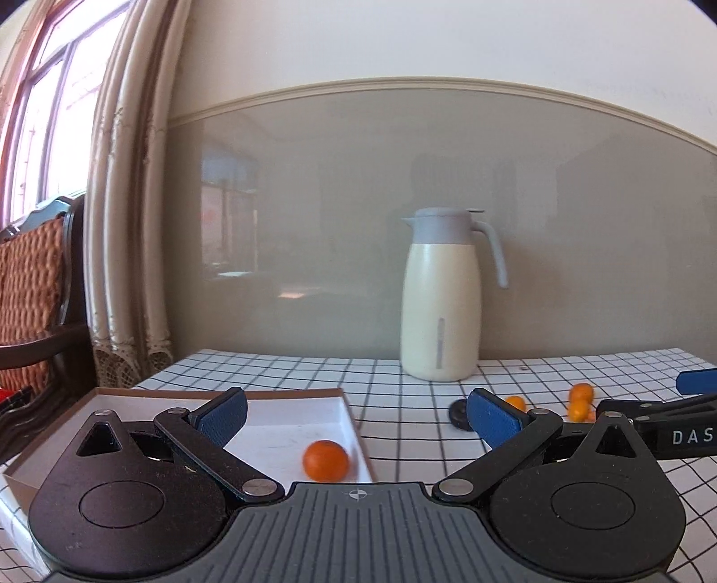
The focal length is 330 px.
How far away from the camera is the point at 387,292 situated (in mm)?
636

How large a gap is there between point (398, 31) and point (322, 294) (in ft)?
2.04

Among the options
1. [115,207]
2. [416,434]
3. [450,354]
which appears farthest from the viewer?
[115,207]

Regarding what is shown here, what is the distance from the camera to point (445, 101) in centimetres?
56.2

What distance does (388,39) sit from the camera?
0.56m

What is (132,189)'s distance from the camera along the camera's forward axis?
0.57m

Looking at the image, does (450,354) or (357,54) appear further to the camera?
(357,54)

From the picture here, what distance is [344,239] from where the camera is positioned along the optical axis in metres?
0.63

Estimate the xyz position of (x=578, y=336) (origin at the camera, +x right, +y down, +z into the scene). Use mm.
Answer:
(462, 55, 593)

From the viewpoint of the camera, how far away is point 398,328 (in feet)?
2.11

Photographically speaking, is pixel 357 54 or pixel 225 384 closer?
pixel 225 384

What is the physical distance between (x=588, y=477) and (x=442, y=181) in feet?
2.02

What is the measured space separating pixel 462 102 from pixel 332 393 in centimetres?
59.3

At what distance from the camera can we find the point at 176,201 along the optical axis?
2.190 feet

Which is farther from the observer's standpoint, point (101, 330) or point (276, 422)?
point (101, 330)

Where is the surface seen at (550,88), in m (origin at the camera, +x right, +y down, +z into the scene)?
(0.420, -0.486, 0.524)

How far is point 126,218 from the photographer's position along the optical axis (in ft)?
1.85

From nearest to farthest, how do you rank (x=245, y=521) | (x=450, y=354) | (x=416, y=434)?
(x=245, y=521) < (x=416, y=434) < (x=450, y=354)

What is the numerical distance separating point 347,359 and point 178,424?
54.7cm

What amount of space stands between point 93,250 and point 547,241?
0.94 metres

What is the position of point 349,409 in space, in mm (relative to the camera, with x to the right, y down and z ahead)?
(-9, 103, 338)

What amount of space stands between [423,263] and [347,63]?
0.48 m

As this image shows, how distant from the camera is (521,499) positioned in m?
0.05
